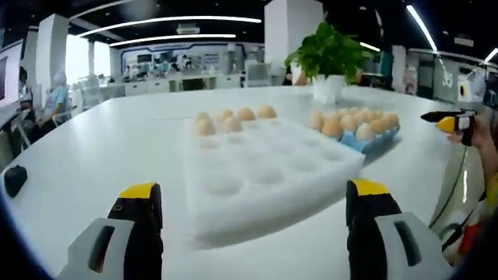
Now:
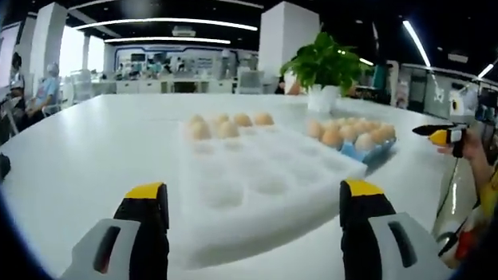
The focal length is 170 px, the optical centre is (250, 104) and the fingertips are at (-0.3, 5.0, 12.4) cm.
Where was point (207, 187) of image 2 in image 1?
[211, 180]
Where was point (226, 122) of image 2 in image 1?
[230, 117]
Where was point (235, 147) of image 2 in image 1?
[238, 141]
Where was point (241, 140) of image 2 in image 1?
[244, 134]
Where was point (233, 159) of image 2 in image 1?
[236, 153]
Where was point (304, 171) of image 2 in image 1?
[304, 163]
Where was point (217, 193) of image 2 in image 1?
[220, 184]
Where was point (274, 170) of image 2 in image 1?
[275, 162]
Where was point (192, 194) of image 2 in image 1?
[197, 186]
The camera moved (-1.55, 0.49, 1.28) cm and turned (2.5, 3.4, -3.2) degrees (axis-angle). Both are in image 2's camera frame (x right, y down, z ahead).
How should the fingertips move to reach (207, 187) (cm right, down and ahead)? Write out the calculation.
In image 1: (211, 180)
Lens distortion: large, but it mostly cancels out here
With the camera's turn undone = (211, 180) rotated by (-2.5, -3.4, 3.2) degrees = (195, 188)
Disparity in x = 195 − 207 = -12 px
Pixels from centre = 195 − 250 = -55 px
Depth = (focal length × move right − pixels from centre × move ahead) / disparity = (170 × (-1.55) − (-55) × 1.28) / (-12) = (-263.5 − (-70.4)) / (-12) = -193.1 / (-12) = 16.1 cm
Right of the camera ≈ -4.6 cm
Down from the camera ≈ 8.8 cm
Offset = (right, down, depth) − fingertips = (-4.6, 8.8, 16.1) − (-0.3, 5.0, 12.4) = (-4.3, 3.8, 3.7) cm
Between the fingers? no
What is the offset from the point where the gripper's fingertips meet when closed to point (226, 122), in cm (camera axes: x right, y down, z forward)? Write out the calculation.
In image 1: (230, 117)
Lens distortion: small
With the camera's turn undone = (230, 117) rotated by (-2.5, -3.4, 3.2) degrees = (219, 123)
Disparity in x = 219 − 226 = -7 px, too small to triangulate
Depth by eye ≈ 30.9 cm
Right of the camera ≈ -4.4 cm
Down from the camera ≈ 3.1 cm
Offset = (right, down, depth) − fingertips = (-4.4, 3.1, 30.9) − (-0.3, 5.0, 12.4) = (-4.1, -1.9, 18.5) cm
Between the fingers? no
